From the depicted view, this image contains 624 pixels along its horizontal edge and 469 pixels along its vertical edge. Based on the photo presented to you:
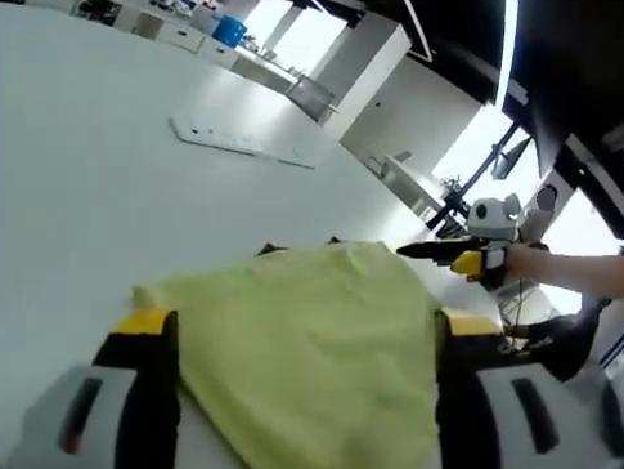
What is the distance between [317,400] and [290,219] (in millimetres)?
206

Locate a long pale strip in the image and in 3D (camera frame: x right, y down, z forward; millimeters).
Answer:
(242,144), at (-105, -133, 385)

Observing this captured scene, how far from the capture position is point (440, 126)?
437.4 centimetres

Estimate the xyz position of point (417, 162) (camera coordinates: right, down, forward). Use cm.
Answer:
(198.1, -128.6, 467.5)

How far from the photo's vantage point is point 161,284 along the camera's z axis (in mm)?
144

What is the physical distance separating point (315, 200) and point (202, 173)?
0.19 m

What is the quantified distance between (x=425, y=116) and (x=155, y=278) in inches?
210.54

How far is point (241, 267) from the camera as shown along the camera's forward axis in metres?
0.20

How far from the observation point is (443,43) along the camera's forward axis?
325.4 centimetres

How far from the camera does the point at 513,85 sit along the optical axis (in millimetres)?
2779

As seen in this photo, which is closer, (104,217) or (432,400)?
(104,217)

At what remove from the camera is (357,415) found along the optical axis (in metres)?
0.16

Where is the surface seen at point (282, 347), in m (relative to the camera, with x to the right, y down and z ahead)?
(-0.019, 0.076, 0.171)

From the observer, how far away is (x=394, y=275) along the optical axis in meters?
0.36

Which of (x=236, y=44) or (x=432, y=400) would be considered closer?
(x=432, y=400)

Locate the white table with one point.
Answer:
[23, 183]

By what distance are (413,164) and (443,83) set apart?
1.76 metres

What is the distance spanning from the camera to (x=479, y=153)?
161.96 inches

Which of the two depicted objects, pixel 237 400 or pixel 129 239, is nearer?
pixel 237 400

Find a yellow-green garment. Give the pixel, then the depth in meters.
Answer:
(313, 349), 0.186 meters
